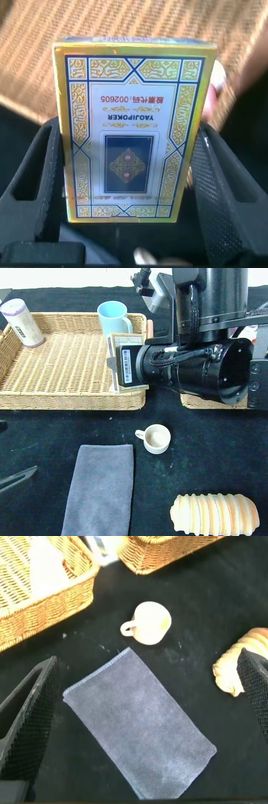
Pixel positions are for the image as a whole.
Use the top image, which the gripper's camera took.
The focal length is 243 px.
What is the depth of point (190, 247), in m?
0.229
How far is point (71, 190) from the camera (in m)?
0.135
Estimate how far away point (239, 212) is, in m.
0.084
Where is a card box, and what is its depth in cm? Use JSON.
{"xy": [131, 134], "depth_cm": 11.8}
